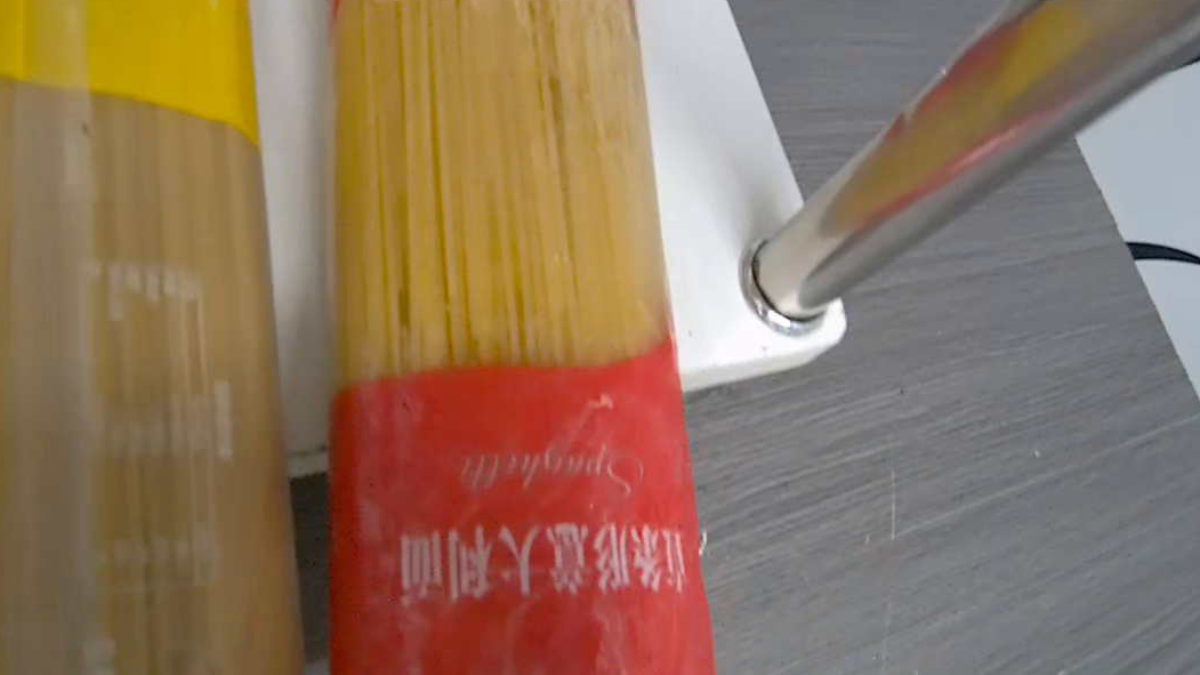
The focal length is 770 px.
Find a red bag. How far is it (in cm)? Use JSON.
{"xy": [525, 484], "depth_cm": 14.5}
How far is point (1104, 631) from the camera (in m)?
0.332
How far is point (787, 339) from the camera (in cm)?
22.8
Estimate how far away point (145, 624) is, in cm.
12.3
